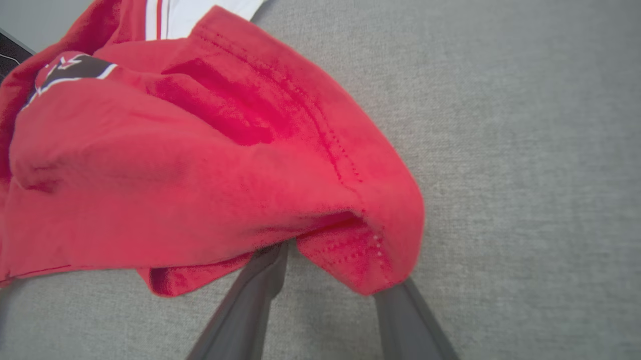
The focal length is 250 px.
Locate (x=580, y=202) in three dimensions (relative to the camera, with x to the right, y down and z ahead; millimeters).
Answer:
(84, 1, 76)

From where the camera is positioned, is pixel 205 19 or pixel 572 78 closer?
pixel 572 78

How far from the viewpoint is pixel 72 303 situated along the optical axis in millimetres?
134

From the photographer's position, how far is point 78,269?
13.7 centimetres

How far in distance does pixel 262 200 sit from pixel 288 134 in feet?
0.14

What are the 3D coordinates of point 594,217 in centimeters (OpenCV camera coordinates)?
(8.7, 0.6, 7.4)

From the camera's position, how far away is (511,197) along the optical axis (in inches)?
3.24

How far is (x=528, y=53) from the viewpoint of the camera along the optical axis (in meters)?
0.10

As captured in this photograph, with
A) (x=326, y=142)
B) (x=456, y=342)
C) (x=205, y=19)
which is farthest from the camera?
(x=205, y=19)

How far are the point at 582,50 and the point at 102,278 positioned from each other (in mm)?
247

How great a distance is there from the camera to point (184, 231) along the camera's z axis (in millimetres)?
96

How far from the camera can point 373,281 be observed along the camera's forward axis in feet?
0.24

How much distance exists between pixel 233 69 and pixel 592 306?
162mm

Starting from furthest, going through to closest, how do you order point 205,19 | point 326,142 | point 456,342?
point 205,19 → point 326,142 → point 456,342

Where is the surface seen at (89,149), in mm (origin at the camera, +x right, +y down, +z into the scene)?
(-91, -19, 94)

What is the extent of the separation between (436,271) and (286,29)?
156 mm

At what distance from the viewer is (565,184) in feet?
0.26

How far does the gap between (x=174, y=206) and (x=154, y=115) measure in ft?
0.14

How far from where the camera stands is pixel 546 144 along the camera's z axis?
8.4 cm

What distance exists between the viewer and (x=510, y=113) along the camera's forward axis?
0.09 metres

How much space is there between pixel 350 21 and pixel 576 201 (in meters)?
0.13

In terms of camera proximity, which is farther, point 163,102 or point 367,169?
point 163,102

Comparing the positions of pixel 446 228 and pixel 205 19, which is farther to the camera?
pixel 205 19
